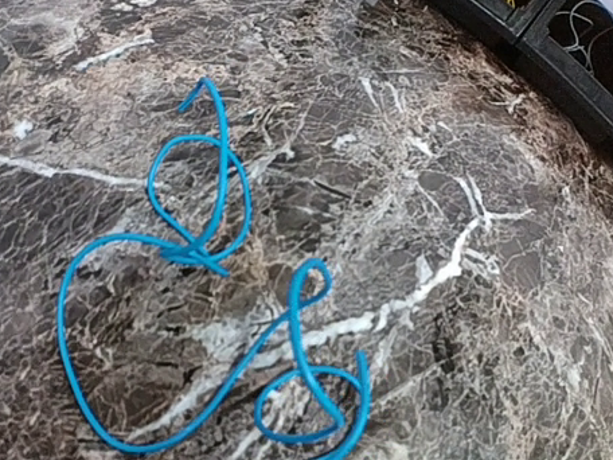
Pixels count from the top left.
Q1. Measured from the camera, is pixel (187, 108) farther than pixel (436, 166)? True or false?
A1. false

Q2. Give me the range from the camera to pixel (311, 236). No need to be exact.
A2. 17 cm

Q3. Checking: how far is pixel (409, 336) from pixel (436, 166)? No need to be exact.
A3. 10 cm

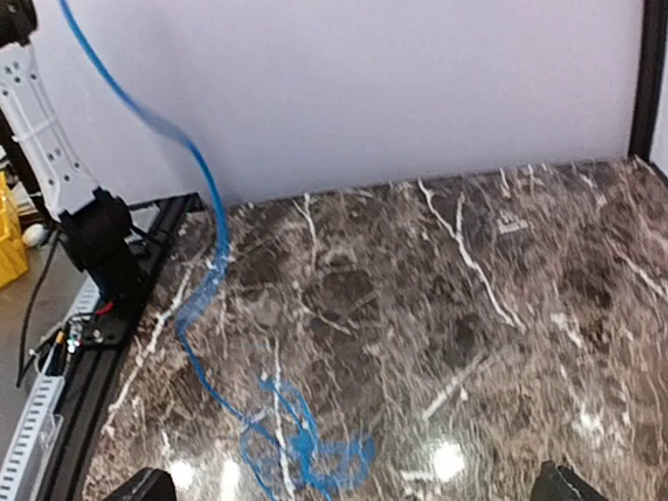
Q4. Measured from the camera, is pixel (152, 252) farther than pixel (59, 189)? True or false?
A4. true

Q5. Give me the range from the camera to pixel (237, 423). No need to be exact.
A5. 40 cm

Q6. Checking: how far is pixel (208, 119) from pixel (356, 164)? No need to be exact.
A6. 23 cm

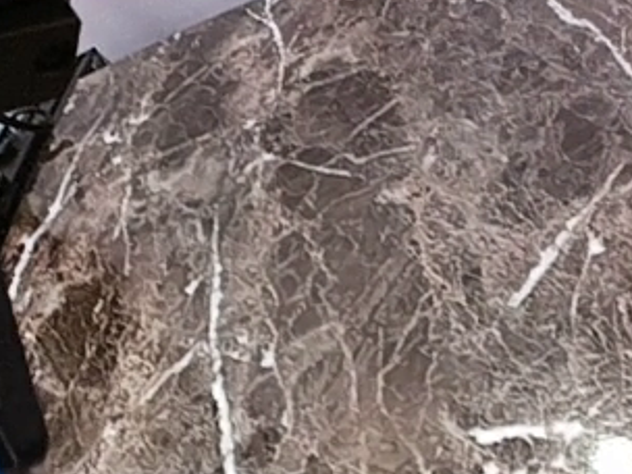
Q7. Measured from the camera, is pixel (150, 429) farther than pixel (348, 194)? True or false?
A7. false

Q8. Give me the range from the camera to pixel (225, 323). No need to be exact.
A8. 32 cm

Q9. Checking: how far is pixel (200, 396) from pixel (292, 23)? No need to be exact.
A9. 30 cm

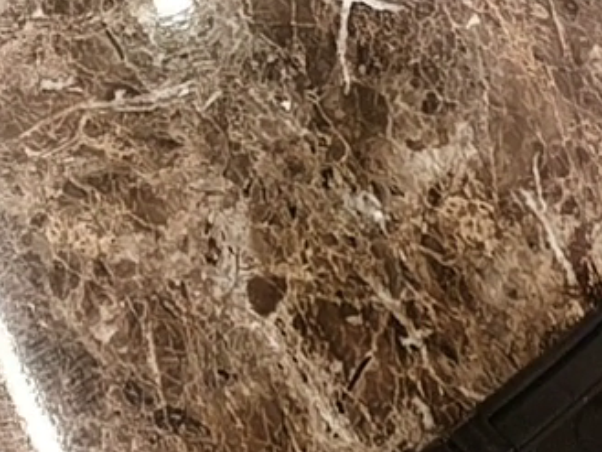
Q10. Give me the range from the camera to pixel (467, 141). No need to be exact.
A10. 26 cm

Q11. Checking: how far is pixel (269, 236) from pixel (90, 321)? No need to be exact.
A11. 8 cm

